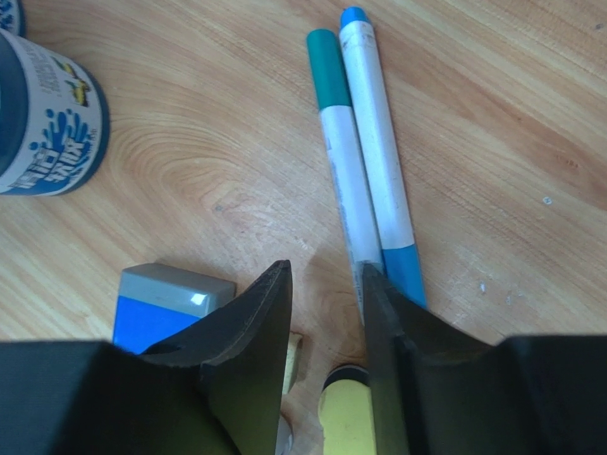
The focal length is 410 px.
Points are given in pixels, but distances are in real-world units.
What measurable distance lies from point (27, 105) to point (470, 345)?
0.533 feet

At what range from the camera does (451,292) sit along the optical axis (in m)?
0.157

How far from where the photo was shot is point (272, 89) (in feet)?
0.559

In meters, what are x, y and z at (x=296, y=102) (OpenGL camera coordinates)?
(-0.003, 0.051, -0.168)

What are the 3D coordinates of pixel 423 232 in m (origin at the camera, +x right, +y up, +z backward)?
(0.047, -0.002, -0.158)

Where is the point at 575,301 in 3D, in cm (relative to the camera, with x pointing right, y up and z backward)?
(10.2, -2.8, -14.6)

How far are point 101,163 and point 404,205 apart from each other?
138 mm

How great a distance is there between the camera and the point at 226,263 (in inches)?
7.04

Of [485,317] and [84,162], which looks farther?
[84,162]

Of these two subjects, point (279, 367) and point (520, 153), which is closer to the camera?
point (279, 367)

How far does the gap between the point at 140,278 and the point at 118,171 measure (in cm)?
5.5

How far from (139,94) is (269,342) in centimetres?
14.5

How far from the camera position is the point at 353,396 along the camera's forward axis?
0.150 metres

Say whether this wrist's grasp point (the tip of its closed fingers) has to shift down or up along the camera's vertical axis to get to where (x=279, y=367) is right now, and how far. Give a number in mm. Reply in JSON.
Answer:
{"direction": "down", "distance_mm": 18}

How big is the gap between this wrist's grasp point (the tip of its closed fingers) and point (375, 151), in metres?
0.049

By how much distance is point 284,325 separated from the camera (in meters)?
0.110

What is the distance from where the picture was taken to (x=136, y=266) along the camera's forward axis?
176mm

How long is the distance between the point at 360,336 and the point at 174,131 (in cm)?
11.9

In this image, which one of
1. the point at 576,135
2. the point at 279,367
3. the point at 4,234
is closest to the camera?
the point at 279,367

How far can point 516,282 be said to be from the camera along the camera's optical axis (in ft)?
0.494

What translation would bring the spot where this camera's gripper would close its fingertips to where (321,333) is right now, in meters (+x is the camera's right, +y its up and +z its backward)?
(-0.001, -0.027, -0.020)

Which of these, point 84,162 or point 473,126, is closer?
point 473,126

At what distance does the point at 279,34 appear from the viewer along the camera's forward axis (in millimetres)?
169

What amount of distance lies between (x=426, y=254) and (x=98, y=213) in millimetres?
148

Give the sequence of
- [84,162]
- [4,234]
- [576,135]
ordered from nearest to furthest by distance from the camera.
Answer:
[576,135]
[84,162]
[4,234]

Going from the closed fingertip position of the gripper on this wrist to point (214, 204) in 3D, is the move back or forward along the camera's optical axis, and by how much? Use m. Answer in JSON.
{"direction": "forward", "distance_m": 0.030}

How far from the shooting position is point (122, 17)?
0.185m
